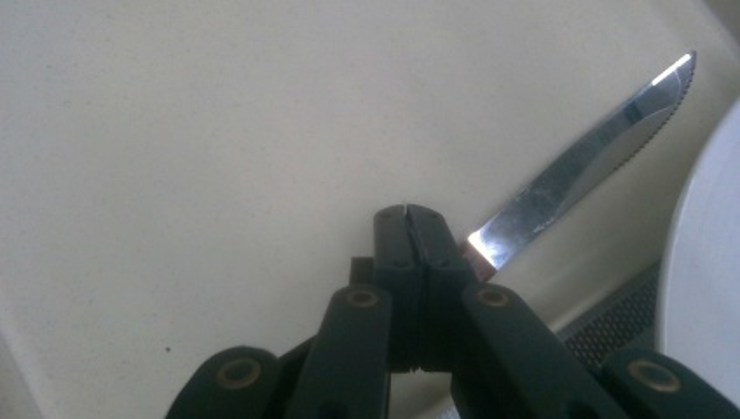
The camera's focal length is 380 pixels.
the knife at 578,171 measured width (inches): 0.6
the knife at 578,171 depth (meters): 0.129
